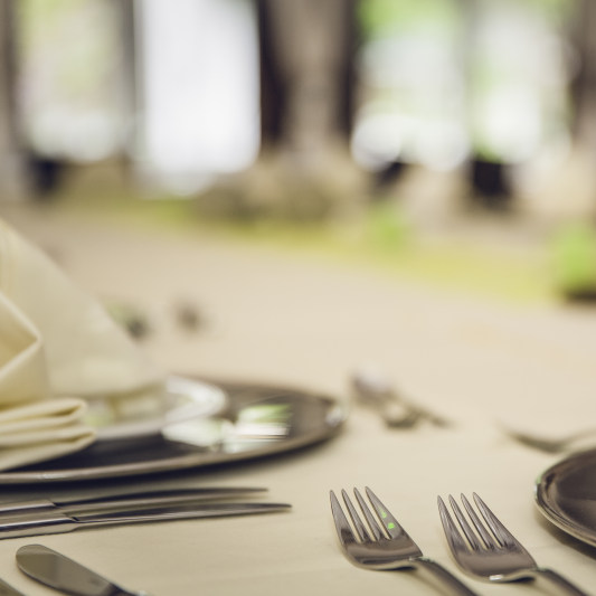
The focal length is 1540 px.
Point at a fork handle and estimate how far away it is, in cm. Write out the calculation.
Position in the image: (442, 576)
Edge pixels: (414, 557), (478, 595)
Size in pixels = sqrt((478 - 414)^2 + (595 - 557)^2) = 74 px
True size ≈ 2.7 cm
Distance from the camera = focal length * true size / size in pixels = 1540 * 2.7 / 74 = 56.2 cm
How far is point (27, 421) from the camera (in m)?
0.685
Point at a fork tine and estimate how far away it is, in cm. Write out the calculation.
Position in the image: (495, 524)
Edge pixels: (472, 493), (522, 549)
Size in pixels = sqrt((522 - 472)^2 + (549 - 493)^2) = 75 px
True size ≈ 3.0 cm
Distance from the camera = focal length * true size / size in pixels = 1540 * 3.0 / 75 = 61.6 cm
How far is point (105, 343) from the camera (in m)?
0.767
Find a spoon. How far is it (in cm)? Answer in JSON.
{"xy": [571, 437], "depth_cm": 81.0}
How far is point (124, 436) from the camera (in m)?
0.730
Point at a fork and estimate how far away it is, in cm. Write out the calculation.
Position in the image: (384, 541)
Edge pixels: (329, 500), (474, 595)
Size in pixels = sqrt((474 - 329)^2 + (595 - 500)^2) = 173 px
True size ≈ 6.8 cm
Distance from the camera = focal length * true size / size in pixels = 1540 * 6.8 / 173 = 60.5 cm
